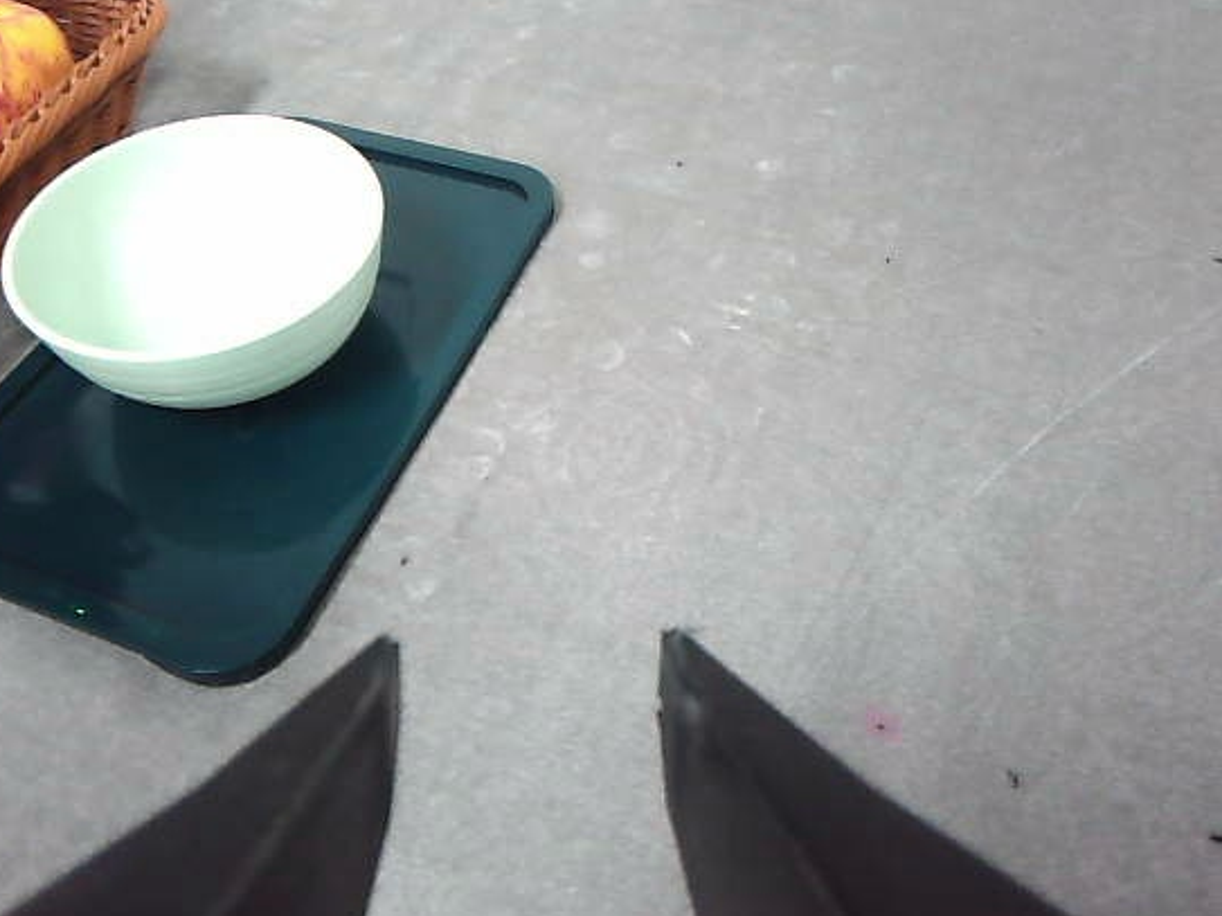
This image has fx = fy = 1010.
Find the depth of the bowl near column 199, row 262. 41.7cm.
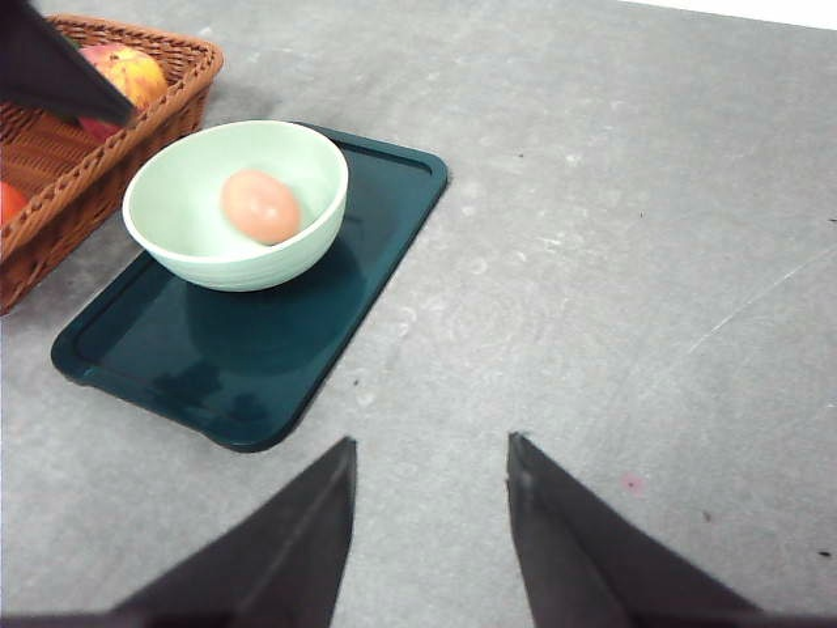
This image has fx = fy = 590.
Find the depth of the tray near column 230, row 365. 35.1cm.
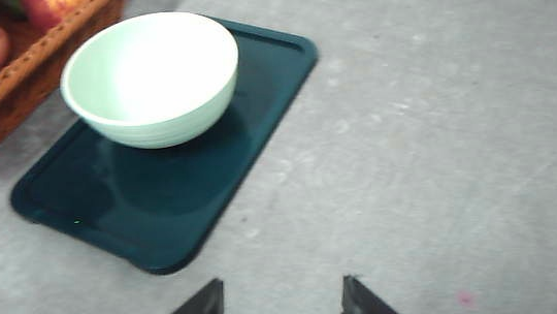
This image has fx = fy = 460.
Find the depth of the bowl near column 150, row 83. 41.3cm.
